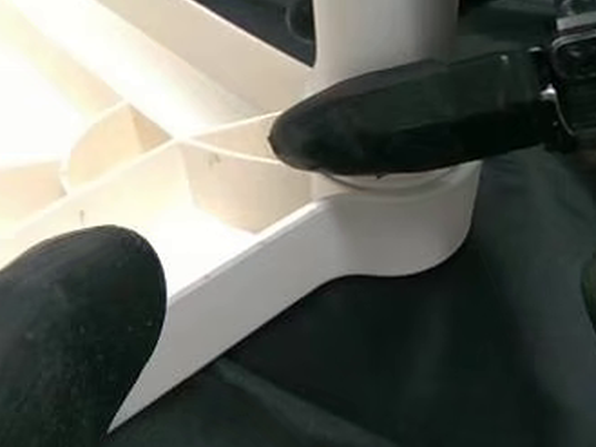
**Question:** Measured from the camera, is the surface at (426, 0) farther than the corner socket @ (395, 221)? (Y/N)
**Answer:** N

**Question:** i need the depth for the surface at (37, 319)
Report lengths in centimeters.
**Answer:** 7.1 centimeters

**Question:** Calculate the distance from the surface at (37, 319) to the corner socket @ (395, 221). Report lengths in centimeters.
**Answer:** 13.4 centimeters

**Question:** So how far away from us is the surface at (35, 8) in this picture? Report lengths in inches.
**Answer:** 12.6 inches

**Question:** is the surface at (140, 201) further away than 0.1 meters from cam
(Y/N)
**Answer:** Y

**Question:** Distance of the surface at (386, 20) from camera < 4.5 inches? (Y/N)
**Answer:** N

